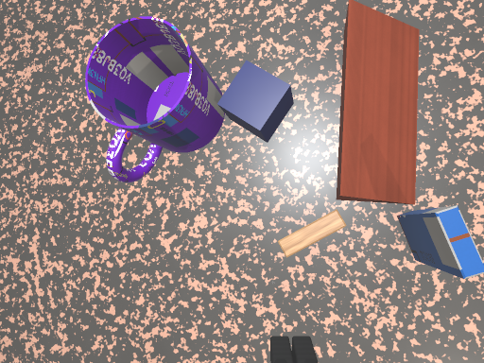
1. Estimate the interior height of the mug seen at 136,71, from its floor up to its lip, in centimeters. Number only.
7.8
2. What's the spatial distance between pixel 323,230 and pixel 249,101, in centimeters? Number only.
10.6
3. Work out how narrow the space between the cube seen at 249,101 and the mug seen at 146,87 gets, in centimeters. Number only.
0.5
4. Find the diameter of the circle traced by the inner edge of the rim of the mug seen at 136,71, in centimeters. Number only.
7.0
